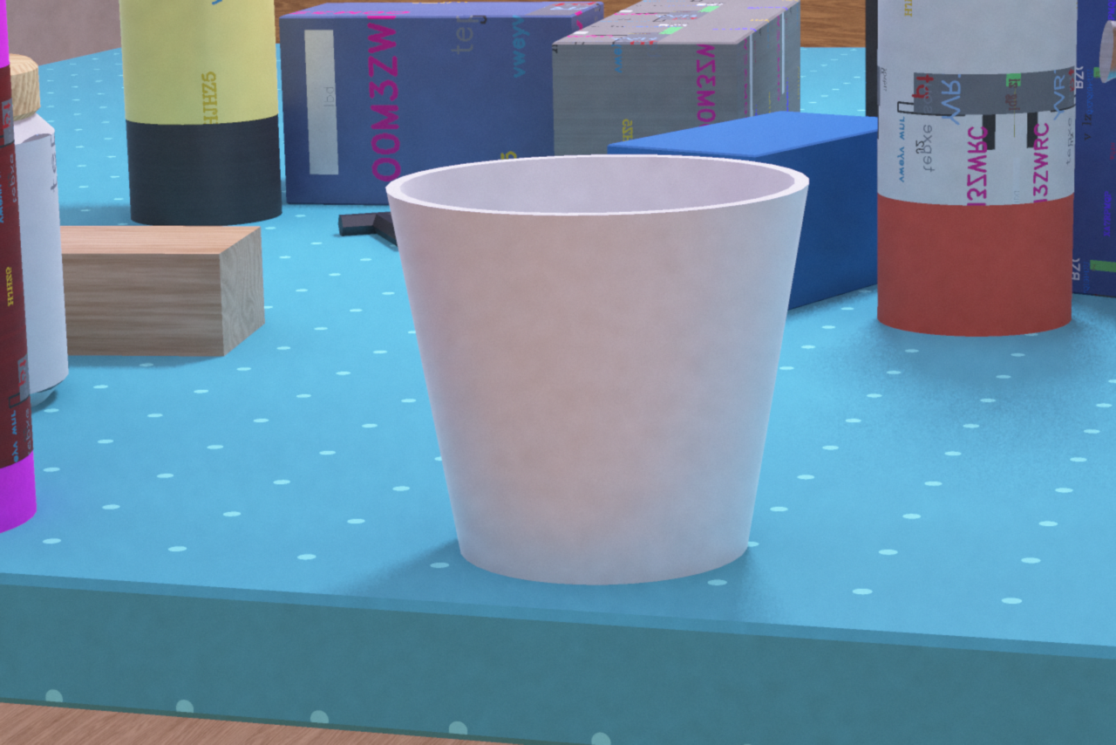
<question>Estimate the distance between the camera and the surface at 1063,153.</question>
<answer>84.8 cm</answer>
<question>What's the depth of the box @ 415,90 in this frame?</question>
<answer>112.1 cm</answer>
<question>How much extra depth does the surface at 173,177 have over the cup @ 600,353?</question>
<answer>50.9 cm</answer>
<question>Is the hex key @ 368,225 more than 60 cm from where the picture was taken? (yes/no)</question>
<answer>yes</answer>
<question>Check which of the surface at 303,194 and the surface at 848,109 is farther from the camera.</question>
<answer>the surface at 848,109</answer>
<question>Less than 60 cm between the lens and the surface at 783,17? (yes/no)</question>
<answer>no</answer>
